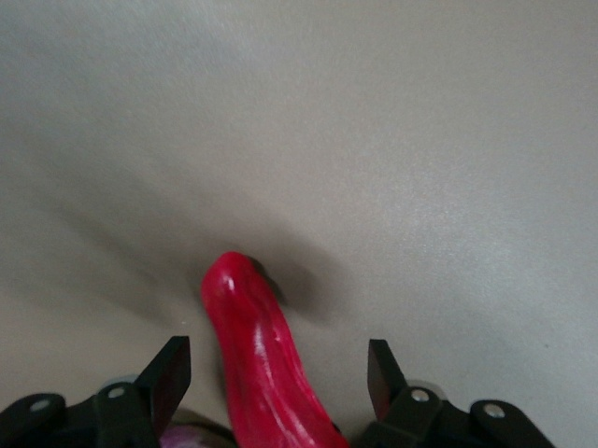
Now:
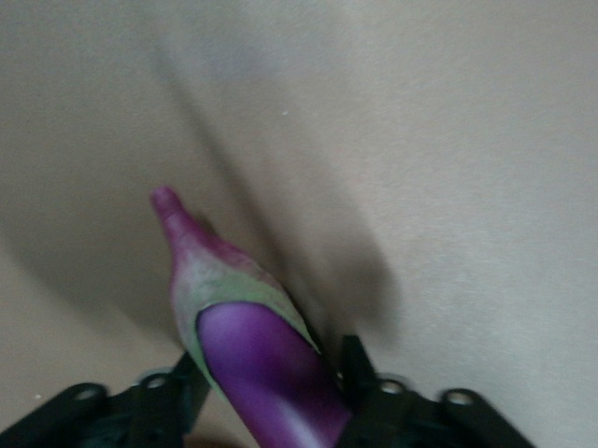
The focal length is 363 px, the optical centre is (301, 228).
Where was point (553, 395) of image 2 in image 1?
hidden
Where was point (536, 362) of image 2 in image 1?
hidden
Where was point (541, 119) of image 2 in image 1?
[348, 268]
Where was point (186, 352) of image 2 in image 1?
on the gripper
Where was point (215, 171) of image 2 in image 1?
hidden
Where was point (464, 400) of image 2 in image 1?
on the gripper
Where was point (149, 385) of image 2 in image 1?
on the gripper
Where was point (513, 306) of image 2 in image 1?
hidden
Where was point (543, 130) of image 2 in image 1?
[353, 273]
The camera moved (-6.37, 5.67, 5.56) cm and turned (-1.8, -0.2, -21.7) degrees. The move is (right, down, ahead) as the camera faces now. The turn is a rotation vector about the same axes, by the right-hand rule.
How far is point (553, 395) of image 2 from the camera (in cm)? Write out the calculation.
Match in image 1: hidden, so can't triangulate
Estimated depth: about 14.5 cm
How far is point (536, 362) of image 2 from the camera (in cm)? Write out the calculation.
Match in image 1: hidden, so can't triangulate
Estimated depth: about 14.1 cm
